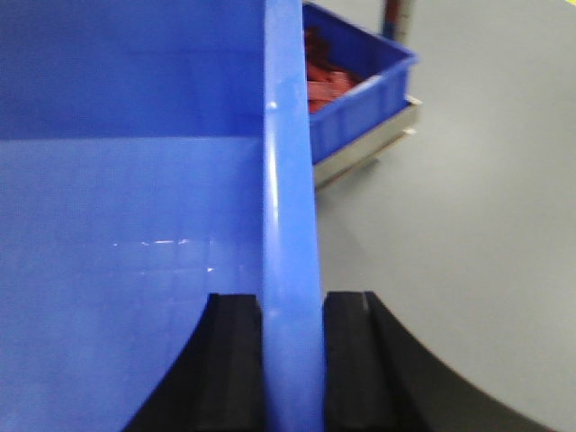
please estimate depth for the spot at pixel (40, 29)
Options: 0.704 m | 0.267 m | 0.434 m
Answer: 0.267 m
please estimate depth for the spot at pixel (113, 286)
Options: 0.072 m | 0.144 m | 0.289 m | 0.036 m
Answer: 0.289 m
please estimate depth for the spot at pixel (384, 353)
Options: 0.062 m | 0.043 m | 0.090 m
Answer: 0.090 m
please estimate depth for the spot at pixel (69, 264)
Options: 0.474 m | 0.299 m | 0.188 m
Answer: 0.299 m
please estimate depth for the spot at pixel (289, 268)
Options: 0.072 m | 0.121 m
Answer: 0.121 m
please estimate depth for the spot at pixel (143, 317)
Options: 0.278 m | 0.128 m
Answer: 0.278 m
